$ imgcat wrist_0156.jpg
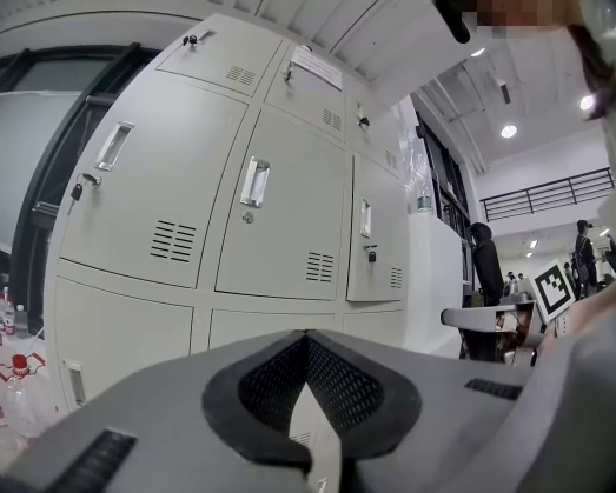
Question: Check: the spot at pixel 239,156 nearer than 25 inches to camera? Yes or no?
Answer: yes

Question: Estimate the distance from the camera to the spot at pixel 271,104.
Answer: approx. 14.8 inches

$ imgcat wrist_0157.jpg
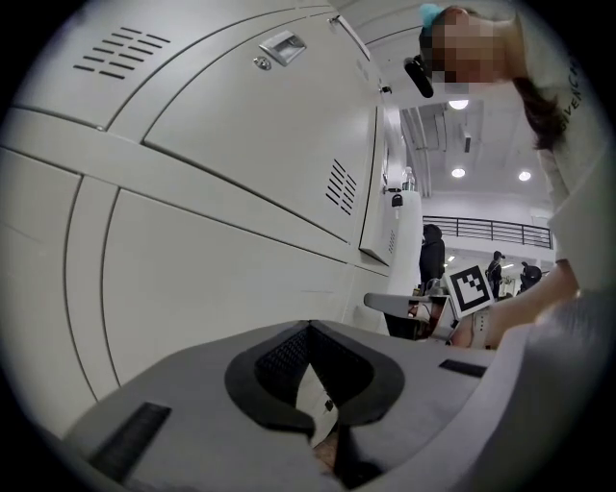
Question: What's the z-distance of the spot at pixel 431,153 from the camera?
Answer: approx. 131.1 inches

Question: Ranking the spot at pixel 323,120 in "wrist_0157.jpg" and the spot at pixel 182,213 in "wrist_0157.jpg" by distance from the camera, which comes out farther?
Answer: the spot at pixel 323,120 in "wrist_0157.jpg"

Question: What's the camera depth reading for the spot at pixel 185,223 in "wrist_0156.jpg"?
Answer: approx. 10.5 inches

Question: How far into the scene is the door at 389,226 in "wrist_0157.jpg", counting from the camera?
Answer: approx. 14.5 inches

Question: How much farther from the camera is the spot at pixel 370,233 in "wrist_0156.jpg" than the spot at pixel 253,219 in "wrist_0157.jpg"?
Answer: 14.1 inches

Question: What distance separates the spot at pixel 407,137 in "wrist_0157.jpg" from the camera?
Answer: approx. 124.4 inches

